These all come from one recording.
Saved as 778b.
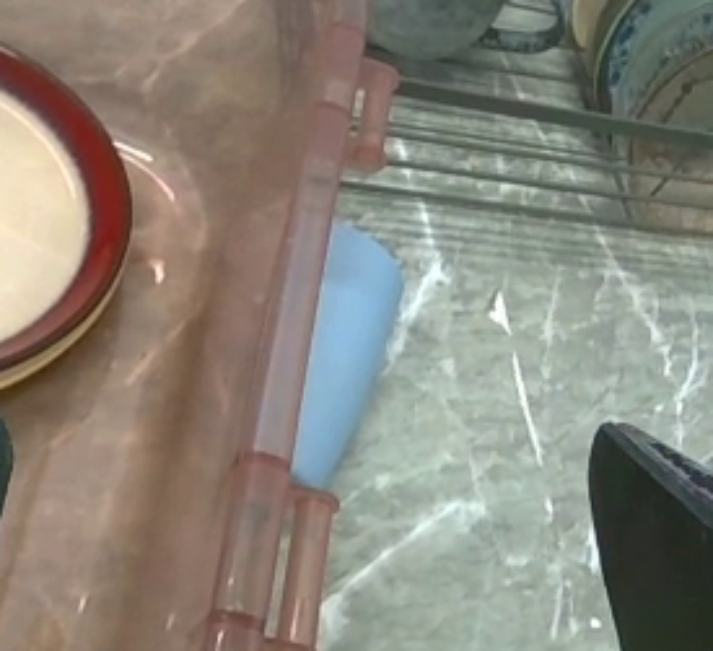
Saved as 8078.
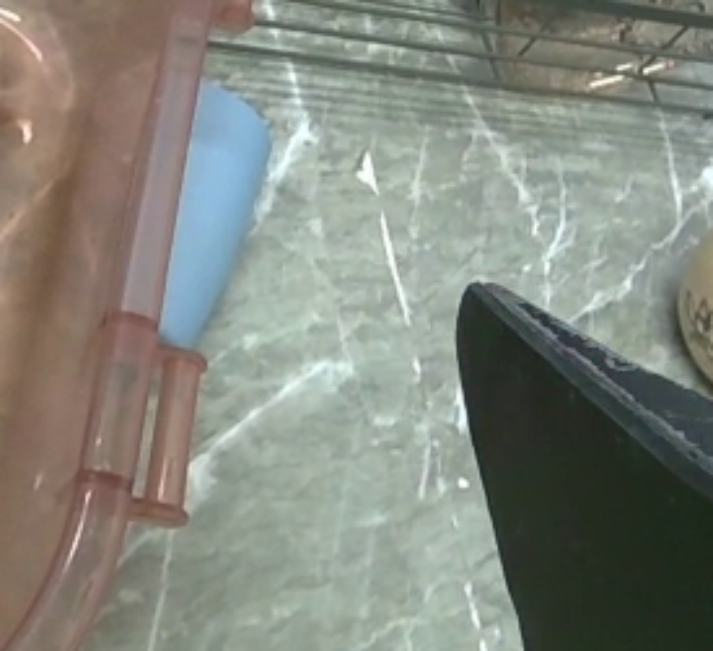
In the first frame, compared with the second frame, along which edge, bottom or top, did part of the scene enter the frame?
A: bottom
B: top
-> B
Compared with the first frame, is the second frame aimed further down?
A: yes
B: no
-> A
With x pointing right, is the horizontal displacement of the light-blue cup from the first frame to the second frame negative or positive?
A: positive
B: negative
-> B
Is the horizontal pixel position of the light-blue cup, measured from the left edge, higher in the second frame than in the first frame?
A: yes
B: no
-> B
